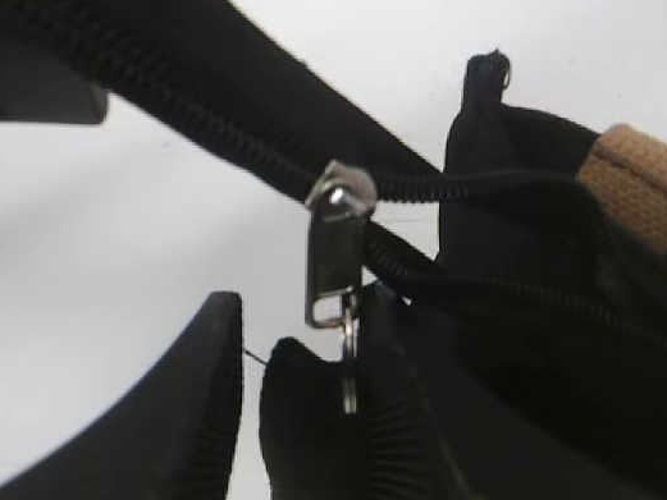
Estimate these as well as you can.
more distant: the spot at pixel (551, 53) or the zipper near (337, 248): the spot at pixel (551, 53)
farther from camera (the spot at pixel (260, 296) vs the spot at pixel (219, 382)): the spot at pixel (260, 296)
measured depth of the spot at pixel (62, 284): 0.312 metres
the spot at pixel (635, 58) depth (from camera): 0.377 metres
